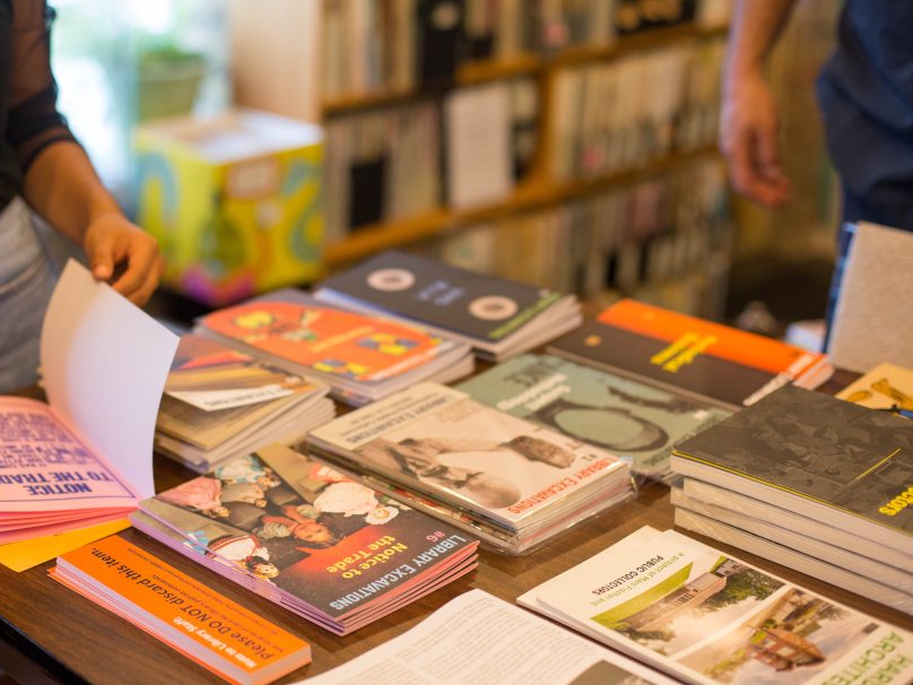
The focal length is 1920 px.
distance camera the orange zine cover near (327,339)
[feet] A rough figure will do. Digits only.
5
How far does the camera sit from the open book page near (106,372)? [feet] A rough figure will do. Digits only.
4
